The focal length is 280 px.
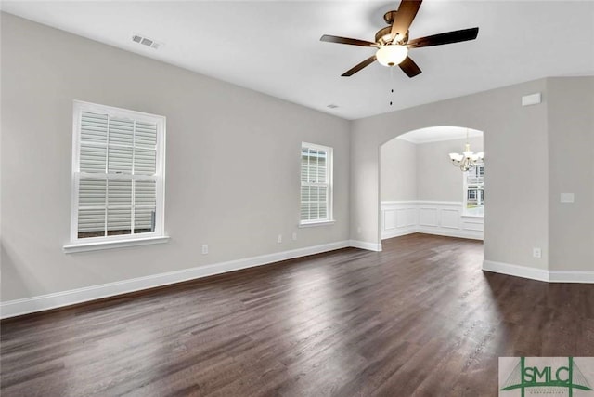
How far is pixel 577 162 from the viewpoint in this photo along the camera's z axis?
3.92 metres

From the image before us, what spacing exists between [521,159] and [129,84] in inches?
219

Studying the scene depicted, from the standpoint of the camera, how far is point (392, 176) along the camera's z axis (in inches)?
317

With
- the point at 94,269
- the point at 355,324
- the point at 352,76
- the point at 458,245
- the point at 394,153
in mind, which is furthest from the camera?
the point at 394,153

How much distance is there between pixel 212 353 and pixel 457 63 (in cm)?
423

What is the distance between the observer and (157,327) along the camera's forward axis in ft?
8.13

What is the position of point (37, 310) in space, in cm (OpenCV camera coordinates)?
(-261, 112, 277)

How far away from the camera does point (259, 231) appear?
468 centimetres

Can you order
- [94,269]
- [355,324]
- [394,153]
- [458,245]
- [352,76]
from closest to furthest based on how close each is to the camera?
[355,324], [94,269], [352,76], [458,245], [394,153]

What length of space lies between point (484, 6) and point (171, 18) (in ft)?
9.55

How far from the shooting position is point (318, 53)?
3.30m

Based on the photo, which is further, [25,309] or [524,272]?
[524,272]

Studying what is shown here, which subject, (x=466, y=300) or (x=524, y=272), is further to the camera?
(x=524, y=272)

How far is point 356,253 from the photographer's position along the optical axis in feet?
18.6

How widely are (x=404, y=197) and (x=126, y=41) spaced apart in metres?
7.72

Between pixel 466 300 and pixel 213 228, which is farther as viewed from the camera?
pixel 213 228

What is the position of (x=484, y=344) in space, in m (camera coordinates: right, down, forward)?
(1.52, 1.18, 2.22)

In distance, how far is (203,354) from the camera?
2.07 m

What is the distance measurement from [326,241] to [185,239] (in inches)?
119

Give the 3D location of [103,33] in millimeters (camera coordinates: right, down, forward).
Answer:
(-2082, -1777, 2959)

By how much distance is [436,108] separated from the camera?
197 inches

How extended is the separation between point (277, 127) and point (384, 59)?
8.96 ft

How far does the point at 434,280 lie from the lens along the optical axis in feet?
12.9
